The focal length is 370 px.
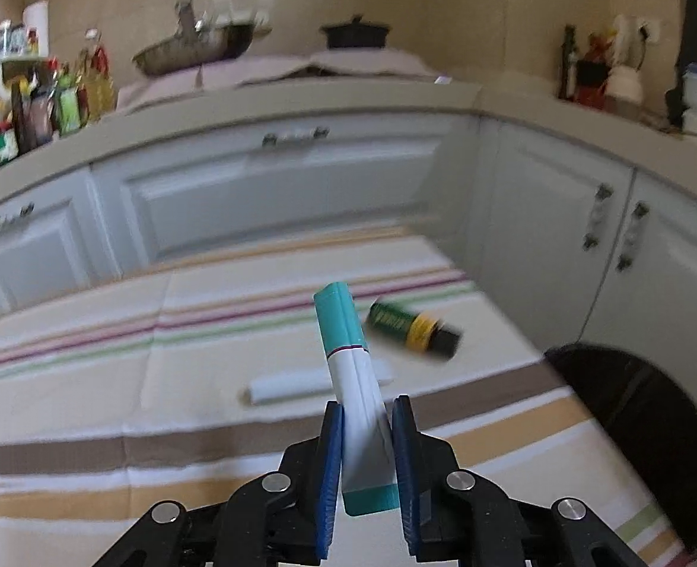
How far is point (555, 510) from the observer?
0.056 m

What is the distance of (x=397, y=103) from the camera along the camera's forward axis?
0.649 m

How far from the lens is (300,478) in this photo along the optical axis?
0.256ft

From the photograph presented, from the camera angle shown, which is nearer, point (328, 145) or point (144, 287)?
point (144, 287)

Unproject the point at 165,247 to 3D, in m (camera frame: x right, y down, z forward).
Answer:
(-0.369, -0.079, 0.667)

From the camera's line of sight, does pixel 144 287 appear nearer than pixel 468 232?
Yes

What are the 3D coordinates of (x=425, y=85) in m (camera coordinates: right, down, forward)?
(0.147, -0.400, 0.642)

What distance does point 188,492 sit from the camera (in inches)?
6.56

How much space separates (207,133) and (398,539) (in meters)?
0.650

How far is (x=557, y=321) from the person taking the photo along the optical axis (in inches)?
25.24

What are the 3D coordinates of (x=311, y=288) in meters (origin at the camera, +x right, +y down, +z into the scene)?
(-0.034, 0.005, 0.338)

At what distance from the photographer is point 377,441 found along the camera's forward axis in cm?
10.9

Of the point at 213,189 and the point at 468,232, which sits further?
the point at 468,232

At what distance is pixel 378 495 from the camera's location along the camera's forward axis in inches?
3.92

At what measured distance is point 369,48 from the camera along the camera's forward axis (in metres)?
0.806

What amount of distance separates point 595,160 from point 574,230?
0.139 m

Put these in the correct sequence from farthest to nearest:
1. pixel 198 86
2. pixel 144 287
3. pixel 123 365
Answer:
pixel 198 86
pixel 144 287
pixel 123 365

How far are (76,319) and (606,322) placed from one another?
774 mm

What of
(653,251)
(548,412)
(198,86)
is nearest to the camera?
(548,412)

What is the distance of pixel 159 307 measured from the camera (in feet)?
1.058

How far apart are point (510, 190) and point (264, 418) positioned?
0.690 m

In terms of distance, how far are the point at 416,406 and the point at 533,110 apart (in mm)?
604

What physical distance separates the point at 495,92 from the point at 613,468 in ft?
2.340
